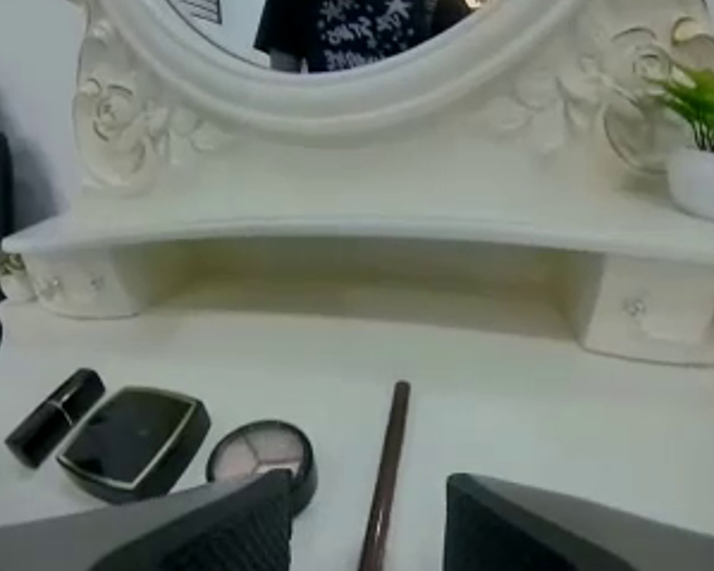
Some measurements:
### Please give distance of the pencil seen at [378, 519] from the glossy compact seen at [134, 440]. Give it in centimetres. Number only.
12.6

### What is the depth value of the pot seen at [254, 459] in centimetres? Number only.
15.0

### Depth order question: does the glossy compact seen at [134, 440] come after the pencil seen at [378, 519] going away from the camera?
yep

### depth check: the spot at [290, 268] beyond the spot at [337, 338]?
yep

